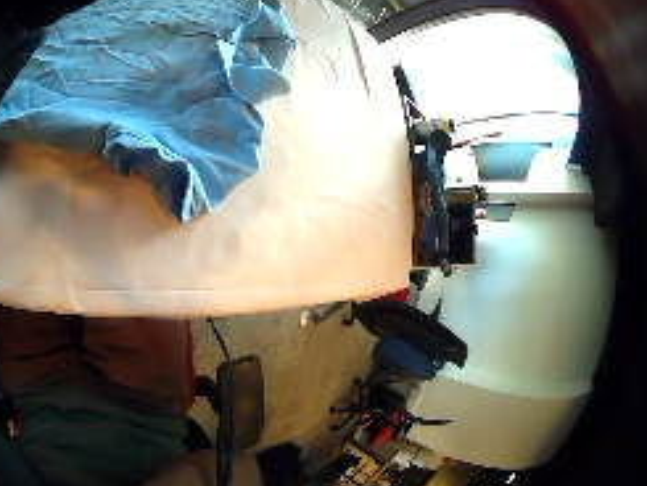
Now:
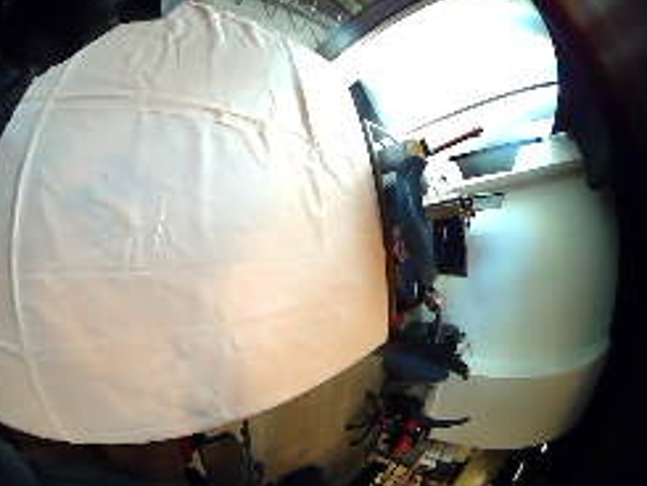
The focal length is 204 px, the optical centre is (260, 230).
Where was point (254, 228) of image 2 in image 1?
[326, 127]
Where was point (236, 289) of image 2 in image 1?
[311, 165]
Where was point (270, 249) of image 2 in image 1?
[336, 149]
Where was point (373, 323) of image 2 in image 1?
[396, 258]
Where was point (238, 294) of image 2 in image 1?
[312, 171]
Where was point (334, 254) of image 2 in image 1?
[378, 181]
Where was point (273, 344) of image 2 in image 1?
[332, 231]
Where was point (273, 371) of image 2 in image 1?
[329, 258]
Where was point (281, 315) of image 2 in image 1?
[340, 207]
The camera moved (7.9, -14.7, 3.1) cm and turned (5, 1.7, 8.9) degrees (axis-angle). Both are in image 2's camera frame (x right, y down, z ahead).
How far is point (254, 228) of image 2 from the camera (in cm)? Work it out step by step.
Same point in image 1: (326, 127)
Lens distortion: too large to triangulate
Depth ≈ 27.7 cm
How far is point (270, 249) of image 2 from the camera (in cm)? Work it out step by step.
Same point in image 1: (336, 149)
Lens distortion: too large to triangulate
Depth ≈ 28.6 cm
